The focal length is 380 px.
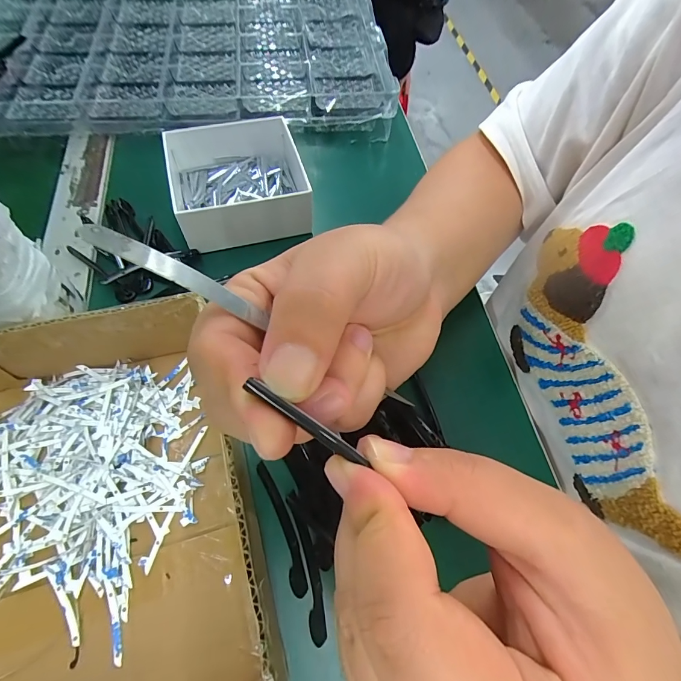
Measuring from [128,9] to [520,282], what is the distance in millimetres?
528

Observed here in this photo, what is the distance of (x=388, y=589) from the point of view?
0.250 ft

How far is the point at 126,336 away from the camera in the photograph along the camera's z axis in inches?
9.11

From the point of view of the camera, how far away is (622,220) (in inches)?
7.09

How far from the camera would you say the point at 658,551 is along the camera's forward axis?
0.171 metres

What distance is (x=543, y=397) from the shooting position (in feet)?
0.807

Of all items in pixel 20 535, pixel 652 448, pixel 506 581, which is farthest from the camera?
pixel 20 535

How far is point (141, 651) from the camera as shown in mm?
183

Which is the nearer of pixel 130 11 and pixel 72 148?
pixel 72 148

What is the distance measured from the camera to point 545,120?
0.231 meters

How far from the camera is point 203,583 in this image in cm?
19.9

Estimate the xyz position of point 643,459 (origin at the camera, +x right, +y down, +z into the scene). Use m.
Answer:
(0.145, 0.057, 0.180)

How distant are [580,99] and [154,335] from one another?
11.21 inches

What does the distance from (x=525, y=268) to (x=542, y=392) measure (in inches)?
3.41

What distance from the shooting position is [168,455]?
0.742 feet

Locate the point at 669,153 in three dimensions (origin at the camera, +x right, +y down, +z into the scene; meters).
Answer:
(0.144, -0.082, 0.165)

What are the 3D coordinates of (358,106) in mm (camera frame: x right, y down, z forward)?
(17, -230, 370)

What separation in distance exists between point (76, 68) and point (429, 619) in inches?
20.63

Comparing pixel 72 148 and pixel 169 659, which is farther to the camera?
pixel 72 148

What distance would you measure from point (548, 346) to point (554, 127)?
132 millimetres

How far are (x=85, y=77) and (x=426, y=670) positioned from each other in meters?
0.509

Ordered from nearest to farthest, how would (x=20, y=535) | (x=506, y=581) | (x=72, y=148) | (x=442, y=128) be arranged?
(x=506, y=581) < (x=20, y=535) < (x=72, y=148) < (x=442, y=128)

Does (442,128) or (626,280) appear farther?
(442,128)
